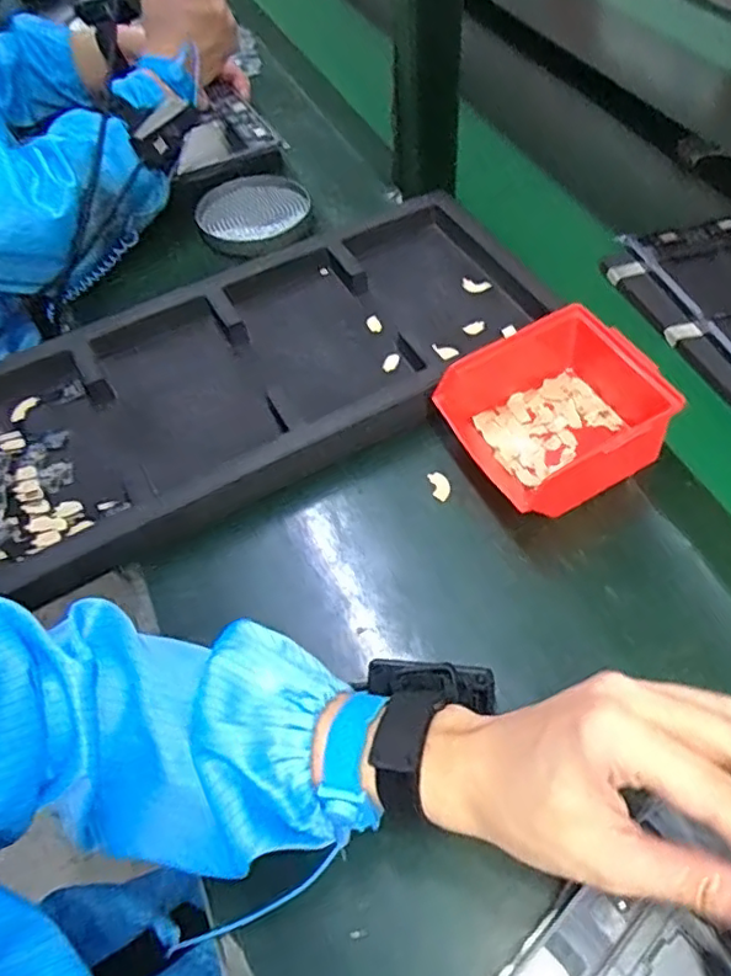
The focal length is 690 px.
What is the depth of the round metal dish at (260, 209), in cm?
74.1
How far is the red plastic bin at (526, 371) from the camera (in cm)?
50.5
